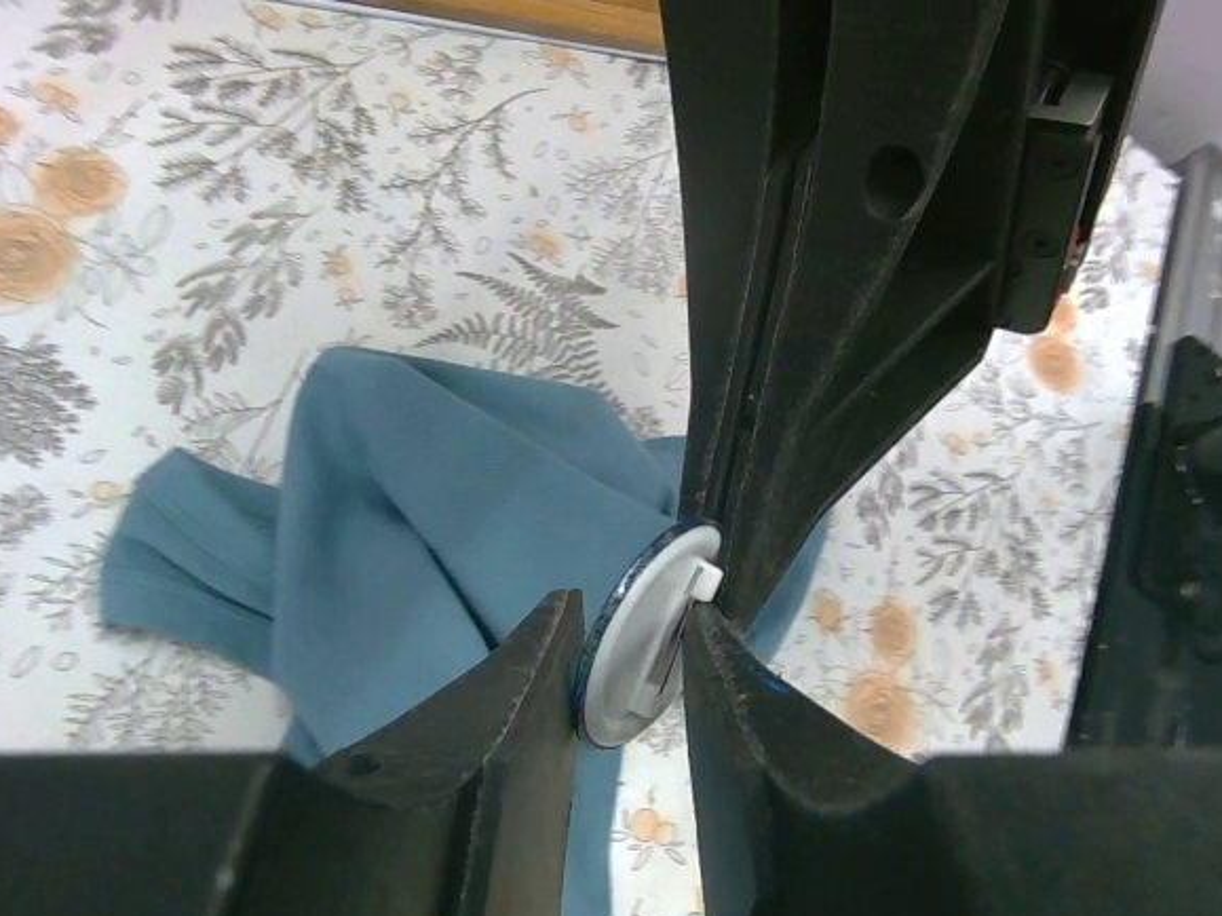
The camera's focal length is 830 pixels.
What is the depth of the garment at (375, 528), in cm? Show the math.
Physical size ≈ 18.2 cm
Endpoints: (169, 634), (610, 408)
Size in pixels = √((610 - 169)² + (634 - 408)²) = 496 px
Distance from the camera = focal length × physical size / size in pixels = 830 × 18.2 / 496 = 30.5 cm
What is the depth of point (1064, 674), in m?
0.440
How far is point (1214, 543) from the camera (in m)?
0.502
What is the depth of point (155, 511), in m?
0.286
